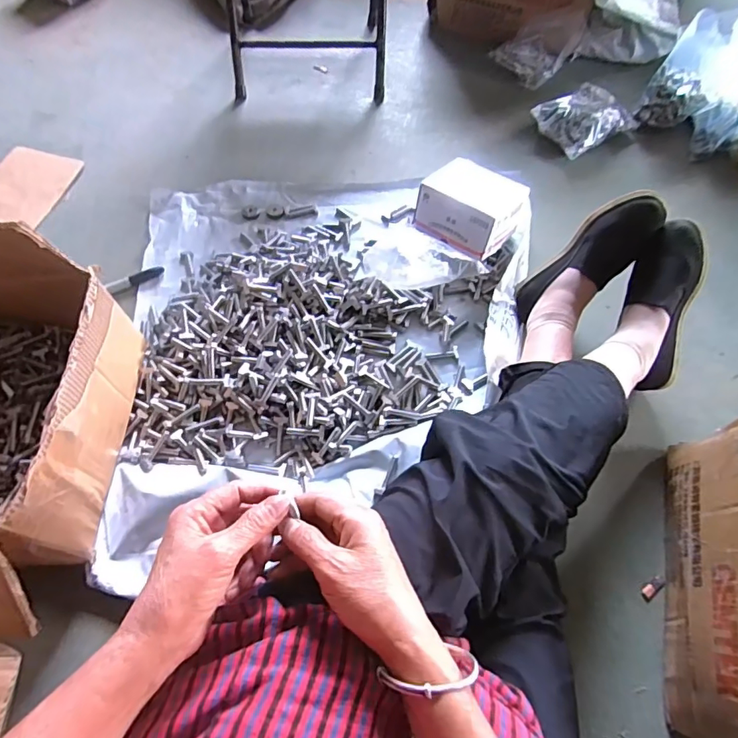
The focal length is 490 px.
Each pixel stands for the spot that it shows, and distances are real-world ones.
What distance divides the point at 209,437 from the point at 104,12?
4.035ft

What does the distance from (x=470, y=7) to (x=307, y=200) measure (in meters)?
0.67

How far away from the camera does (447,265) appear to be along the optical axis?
29.83 inches

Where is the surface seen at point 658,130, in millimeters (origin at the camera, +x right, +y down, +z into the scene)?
(633, -521, 1076)

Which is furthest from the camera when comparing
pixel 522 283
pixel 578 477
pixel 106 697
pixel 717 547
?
pixel 522 283

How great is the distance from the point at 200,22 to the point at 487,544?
1372 mm

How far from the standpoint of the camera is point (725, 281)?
0.88 metres

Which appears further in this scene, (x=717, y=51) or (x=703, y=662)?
(x=717, y=51)

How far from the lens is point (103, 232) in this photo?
90.5 cm

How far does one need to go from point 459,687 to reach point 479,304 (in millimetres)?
641

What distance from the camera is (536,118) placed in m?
1.03

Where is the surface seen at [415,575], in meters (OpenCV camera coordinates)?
(0.035, 0.154, 0.368)

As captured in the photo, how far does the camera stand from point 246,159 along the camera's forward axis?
97.5 cm

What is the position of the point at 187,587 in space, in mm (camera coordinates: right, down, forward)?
(-110, 132, 297)

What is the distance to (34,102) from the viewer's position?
108.9 cm

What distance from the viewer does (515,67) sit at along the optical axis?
1157mm

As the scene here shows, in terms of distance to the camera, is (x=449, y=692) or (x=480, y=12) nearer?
(x=449, y=692)

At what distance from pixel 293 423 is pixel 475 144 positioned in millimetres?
735

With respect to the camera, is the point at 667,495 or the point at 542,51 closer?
the point at 667,495

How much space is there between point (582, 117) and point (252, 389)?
85.0cm

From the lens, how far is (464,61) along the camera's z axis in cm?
120.9

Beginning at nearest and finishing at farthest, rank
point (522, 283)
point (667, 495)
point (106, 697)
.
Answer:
point (106, 697) → point (667, 495) → point (522, 283)

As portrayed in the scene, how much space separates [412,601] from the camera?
12.63 inches
